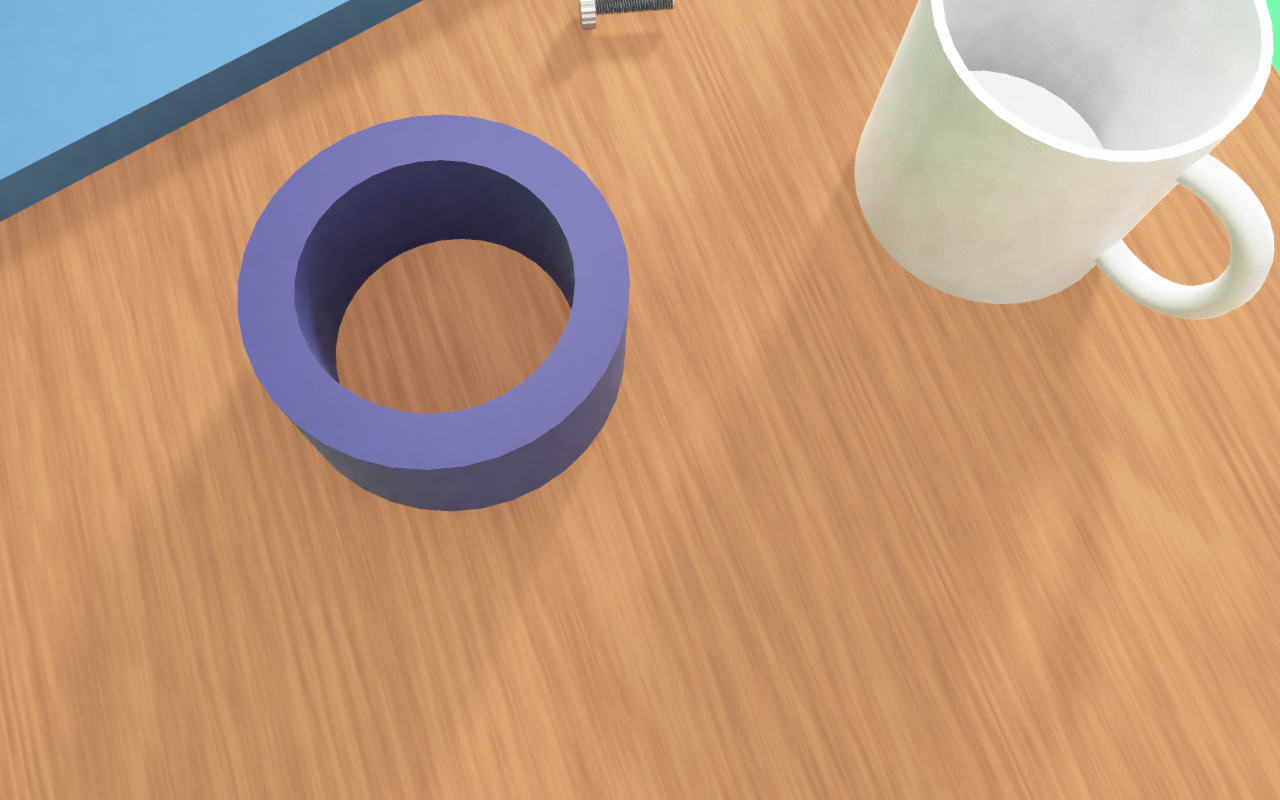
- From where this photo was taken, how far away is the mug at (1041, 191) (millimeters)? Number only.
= 280
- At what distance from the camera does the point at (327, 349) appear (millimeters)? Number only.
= 317
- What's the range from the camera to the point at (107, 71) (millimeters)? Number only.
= 339
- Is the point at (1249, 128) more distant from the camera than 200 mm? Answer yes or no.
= Yes
